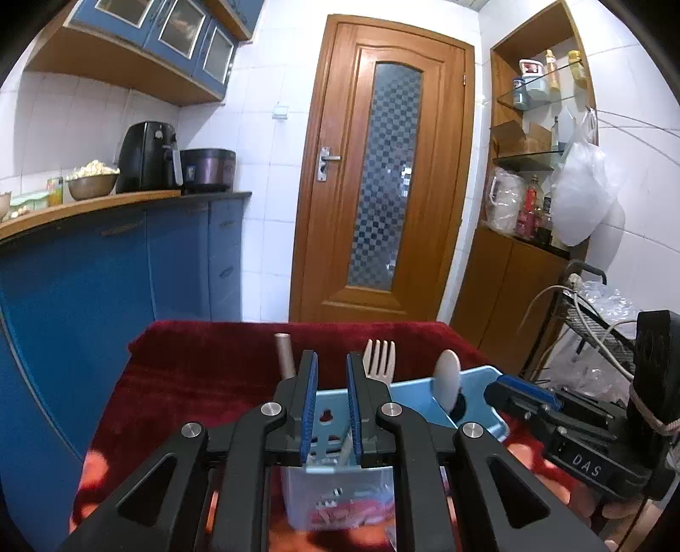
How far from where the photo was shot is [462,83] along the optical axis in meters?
0.981

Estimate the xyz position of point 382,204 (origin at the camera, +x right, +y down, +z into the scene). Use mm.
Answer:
(245, -444, 1284)

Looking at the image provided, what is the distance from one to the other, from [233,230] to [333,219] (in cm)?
50.9

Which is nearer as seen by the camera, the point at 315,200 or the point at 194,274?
the point at 194,274

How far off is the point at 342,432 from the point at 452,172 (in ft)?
4.567

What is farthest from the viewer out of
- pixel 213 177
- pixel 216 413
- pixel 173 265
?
pixel 213 177

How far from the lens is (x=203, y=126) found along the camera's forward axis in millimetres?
1115

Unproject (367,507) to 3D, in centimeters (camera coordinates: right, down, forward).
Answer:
(2.3, 14.9, 13.3)

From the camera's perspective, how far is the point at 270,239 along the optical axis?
4.470 feet

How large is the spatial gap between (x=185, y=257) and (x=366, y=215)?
0.893 meters

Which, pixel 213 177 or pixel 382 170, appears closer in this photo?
pixel 213 177

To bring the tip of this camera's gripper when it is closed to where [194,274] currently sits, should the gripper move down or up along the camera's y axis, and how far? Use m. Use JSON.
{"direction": "up", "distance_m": 0.094}

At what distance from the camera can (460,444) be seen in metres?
0.061

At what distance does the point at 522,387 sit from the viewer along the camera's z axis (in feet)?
0.493

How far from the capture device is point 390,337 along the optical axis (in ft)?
1.460

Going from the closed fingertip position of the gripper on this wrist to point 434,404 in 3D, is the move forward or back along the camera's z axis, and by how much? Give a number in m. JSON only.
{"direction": "forward", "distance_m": 0.054}

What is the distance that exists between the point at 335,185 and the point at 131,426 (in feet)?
4.189

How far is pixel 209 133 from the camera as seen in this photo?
1.133 meters

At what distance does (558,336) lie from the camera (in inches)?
21.64

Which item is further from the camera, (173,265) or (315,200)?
(315,200)

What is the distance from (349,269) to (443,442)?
1359mm

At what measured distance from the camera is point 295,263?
139.9 centimetres

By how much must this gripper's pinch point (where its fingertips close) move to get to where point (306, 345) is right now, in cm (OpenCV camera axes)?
(-4.3, 5.0, 26.6)

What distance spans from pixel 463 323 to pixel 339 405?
1.220 m

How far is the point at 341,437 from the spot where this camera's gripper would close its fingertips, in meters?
0.094

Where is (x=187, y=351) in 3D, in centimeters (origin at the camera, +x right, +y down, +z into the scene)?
(-21.1, 8.7, 32.8)

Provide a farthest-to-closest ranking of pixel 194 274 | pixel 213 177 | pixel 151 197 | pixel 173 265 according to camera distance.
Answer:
pixel 213 177 → pixel 194 274 → pixel 173 265 → pixel 151 197
